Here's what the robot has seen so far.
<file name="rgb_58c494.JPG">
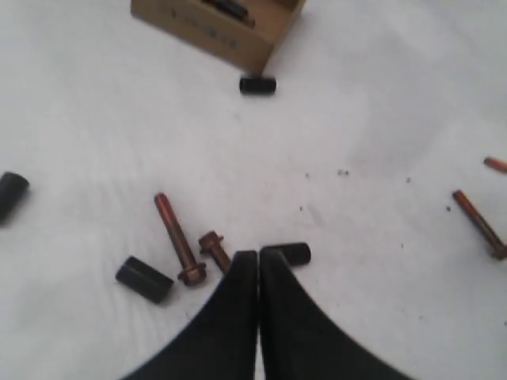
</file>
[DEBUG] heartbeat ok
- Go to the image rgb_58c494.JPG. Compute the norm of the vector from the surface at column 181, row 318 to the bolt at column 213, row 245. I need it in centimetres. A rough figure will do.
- 5 cm
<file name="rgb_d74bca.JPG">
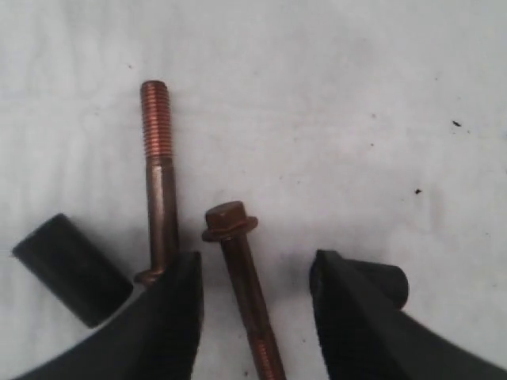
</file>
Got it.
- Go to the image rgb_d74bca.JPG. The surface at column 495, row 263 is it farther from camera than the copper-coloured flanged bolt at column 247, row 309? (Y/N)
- Y
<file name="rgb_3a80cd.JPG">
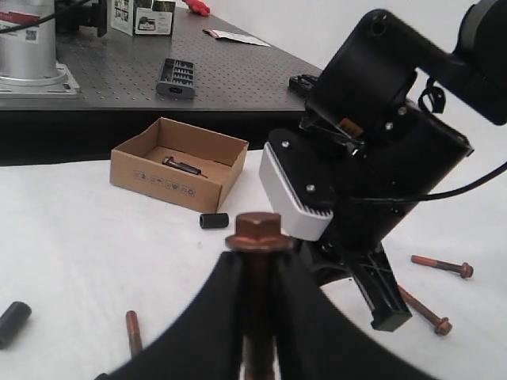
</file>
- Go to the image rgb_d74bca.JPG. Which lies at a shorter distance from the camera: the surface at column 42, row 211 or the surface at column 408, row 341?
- the surface at column 408, row 341
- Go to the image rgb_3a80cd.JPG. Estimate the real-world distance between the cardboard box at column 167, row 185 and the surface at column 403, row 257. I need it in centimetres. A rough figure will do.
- 31 cm
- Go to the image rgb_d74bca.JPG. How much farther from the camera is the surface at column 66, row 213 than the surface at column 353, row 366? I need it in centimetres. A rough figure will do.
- 5 cm
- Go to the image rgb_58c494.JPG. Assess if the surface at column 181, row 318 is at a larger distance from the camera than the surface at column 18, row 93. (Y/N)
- N
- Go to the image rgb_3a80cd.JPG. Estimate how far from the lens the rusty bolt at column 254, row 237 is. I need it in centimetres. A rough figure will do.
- 11 cm
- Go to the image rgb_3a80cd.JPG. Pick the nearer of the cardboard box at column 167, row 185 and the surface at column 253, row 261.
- the surface at column 253, row 261
